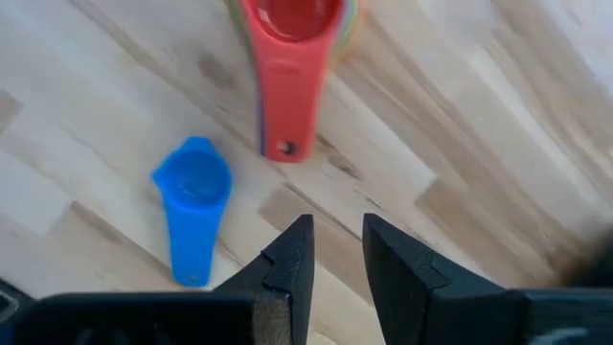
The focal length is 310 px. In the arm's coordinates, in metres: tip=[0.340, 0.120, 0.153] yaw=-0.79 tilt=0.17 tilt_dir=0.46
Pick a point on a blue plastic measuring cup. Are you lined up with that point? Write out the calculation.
Blue plastic measuring cup: pixel (193, 210)
Where the gripper would land: (314, 156)
Error right in the image ≈ -0.097 m
Error up in the image ≈ -0.039 m
Image right, in the arm's axes = (cos(yaw), sin(yaw)) = (cos(-0.79), sin(-0.79)) = (0.704, -0.710)
Image up, in the arm's axes = (-sin(yaw), cos(yaw)) = (0.710, 0.704)
Move = error right × image right + error up × image up = -0.097 × (0.704, -0.710) + (-0.039) × (0.710, 0.704) = (-0.096, 0.041) m
New position = tip + move = (0.340, 0.120) + (-0.096, 0.041) = (0.244, 0.161) m
Length of the move = √((-0.096)² + 0.041²) = 0.104 m
Lined up (within 0.02 m)? 0.104 ≥ 0.02, so no
